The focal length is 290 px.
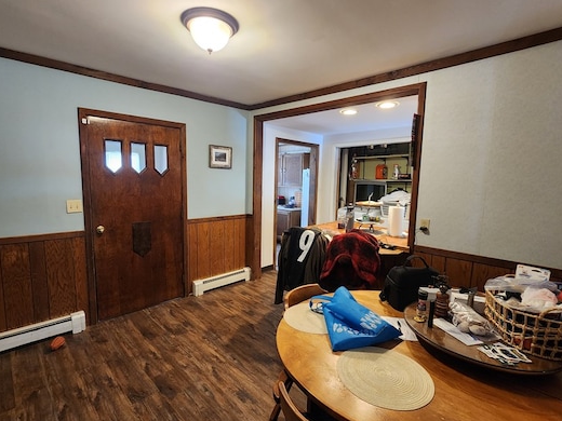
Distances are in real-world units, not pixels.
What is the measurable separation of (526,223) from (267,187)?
117 inches

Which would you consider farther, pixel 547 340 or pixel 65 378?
pixel 65 378

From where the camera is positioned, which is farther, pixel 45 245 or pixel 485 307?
pixel 45 245

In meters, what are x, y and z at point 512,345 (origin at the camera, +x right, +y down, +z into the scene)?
(0.86, 0.50, 1.07)

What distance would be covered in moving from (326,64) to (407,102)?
1172mm

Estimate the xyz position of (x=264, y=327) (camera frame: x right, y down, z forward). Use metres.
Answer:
(-0.16, 1.13, 2.77)

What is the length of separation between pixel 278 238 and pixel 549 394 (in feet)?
18.3

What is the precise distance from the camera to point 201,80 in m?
2.88

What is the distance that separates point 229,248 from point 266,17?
2.77 metres

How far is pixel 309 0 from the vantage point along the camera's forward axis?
1.57 metres

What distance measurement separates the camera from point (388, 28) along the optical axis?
1831 mm

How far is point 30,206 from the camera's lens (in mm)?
2413

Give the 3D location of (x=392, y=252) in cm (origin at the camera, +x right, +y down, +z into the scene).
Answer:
(95, 36, 247)

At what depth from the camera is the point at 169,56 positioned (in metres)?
2.32

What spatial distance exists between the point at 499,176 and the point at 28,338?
12.7 feet

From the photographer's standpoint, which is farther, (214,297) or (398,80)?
(214,297)

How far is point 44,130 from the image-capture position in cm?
243

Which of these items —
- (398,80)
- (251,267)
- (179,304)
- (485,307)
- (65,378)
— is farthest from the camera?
(251,267)

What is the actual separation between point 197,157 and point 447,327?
2.99 meters

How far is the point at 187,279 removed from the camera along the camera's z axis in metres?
3.43

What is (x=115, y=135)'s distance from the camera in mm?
2805

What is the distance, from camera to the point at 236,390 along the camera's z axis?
1953 mm

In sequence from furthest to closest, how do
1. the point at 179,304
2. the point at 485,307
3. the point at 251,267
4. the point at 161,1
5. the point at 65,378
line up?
the point at 251,267, the point at 179,304, the point at 65,378, the point at 161,1, the point at 485,307
